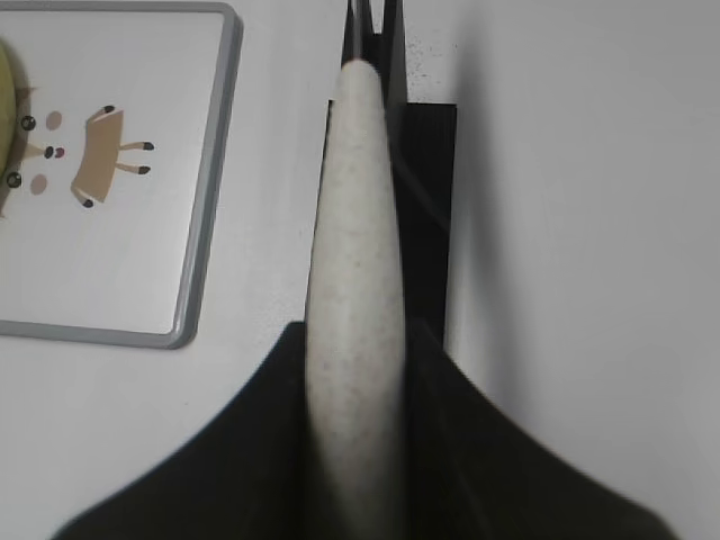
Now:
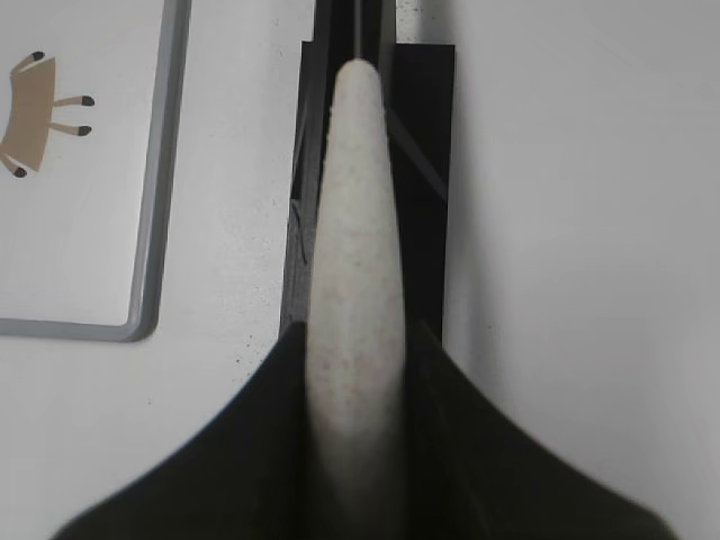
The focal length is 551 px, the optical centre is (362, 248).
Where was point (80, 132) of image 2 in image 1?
[140, 171]
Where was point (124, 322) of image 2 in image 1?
[168, 331]
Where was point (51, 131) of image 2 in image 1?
[116, 170]
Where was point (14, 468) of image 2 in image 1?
[64, 459]
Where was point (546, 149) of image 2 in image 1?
[534, 190]
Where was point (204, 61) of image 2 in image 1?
[246, 115]
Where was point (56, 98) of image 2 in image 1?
[122, 143]
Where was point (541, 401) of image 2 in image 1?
[530, 409]
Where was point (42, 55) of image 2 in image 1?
[112, 108]
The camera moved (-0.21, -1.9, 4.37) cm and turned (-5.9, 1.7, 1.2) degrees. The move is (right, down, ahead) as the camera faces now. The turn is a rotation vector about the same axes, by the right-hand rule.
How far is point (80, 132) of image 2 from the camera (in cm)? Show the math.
In image 1: (140, 171)
Lens distortion: small
Corrected for the turn = (140, 171) rotated by (5.9, -1.7, -1.2) degrees = (114, 116)
Parallax in x = 114 - 80 = 34 px
Pixels from centre = 114 - 362 = -248 px
Depth = (focal length * move right - pixels from centre * move ahead) / parallax = (551 * (-0.21) - (-248) * 4.37) / 34 = (-115.71 - (-1083.76)) / 34 = 968.05 / 34 = 28.5 cm
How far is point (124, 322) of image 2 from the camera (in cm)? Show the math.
In image 1: (168, 331)
Lens distortion: small
Corrected for the turn = (168, 331) rotated by (5.9, -1.7, -1.2) degrees = (153, 278)
Parallax in y = 278 - 322 = -44 px
Pixels from centre = 278 - 248 = 30 px
Depth = (focal length * move down - pixels from centre * move ahead) / parallax = (551 * (-1.9) - 30 * 4.37) / (-44) = (-1046.9 - 131.1) / (-44) = -1178 / (-44) = 26.8 cm
